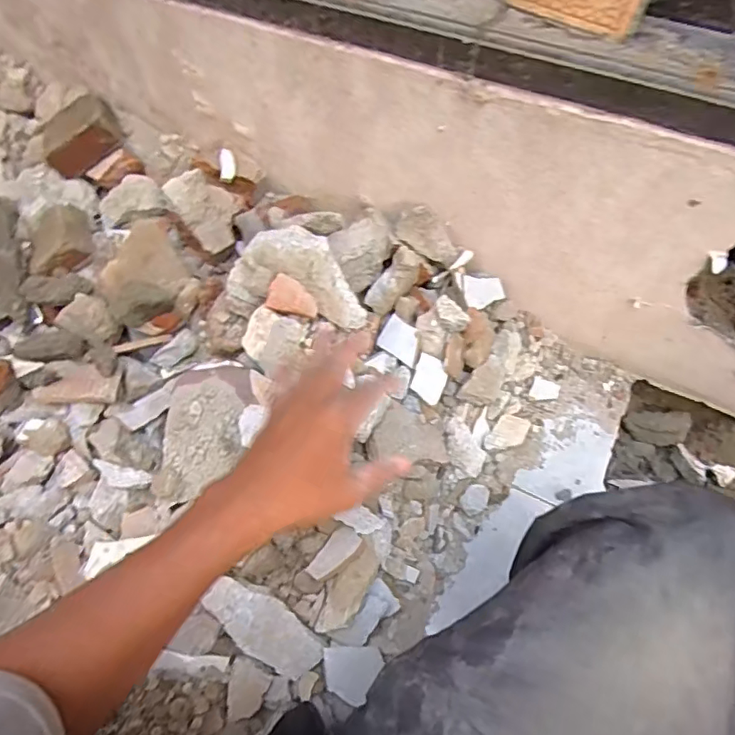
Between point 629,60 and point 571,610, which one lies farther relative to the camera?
point 629,60

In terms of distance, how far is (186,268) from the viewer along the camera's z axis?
0.735 metres

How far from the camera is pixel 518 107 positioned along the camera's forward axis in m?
0.548

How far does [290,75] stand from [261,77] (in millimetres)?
48

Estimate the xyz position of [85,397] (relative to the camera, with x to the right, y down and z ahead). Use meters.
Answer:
(-0.319, 0.033, 0.606)

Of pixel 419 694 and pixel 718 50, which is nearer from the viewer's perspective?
pixel 419 694

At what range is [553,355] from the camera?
77.0cm

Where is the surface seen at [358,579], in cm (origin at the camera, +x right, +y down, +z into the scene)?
(-0.9, 22.3, 56.5)

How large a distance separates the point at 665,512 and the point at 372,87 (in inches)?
20.39

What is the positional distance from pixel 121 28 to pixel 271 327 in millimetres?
481

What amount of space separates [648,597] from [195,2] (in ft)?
2.470

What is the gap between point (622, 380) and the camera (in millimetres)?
754

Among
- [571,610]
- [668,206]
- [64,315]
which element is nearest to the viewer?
[571,610]

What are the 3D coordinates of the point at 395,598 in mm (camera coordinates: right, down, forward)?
(31, 252, 584)

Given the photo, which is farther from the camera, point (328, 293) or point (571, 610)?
point (328, 293)

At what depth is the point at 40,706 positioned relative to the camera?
0.290m

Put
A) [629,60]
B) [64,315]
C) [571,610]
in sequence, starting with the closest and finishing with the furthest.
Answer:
[571,610] → [629,60] → [64,315]

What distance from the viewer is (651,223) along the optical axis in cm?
57.3

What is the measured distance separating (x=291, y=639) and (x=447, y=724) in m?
0.216

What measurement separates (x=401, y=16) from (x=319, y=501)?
48.8cm

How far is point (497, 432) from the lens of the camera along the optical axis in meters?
0.700

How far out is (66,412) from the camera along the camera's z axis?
2.049 feet

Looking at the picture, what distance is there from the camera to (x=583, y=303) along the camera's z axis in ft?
2.328
